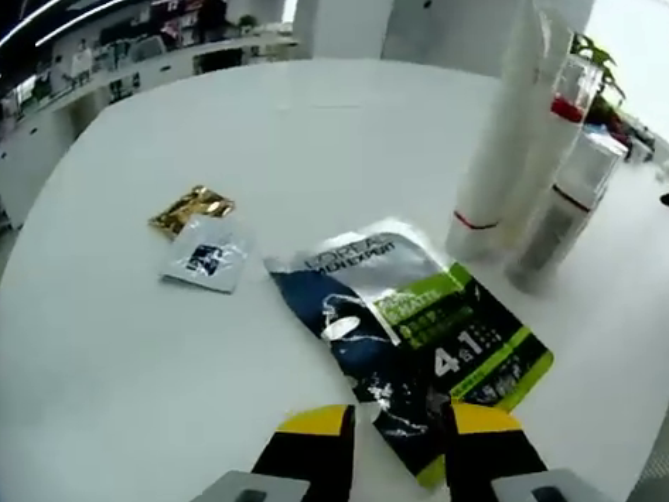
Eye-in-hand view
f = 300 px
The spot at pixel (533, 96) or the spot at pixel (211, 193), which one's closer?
spot at pixel (533, 96)
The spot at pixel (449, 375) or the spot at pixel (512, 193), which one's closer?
spot at pixel (449, 375)
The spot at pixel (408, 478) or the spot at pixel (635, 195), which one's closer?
spot at pixel (408, 478)
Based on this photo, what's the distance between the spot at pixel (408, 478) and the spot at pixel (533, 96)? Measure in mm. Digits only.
203
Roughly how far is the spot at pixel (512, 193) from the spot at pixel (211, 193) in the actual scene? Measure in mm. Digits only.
247
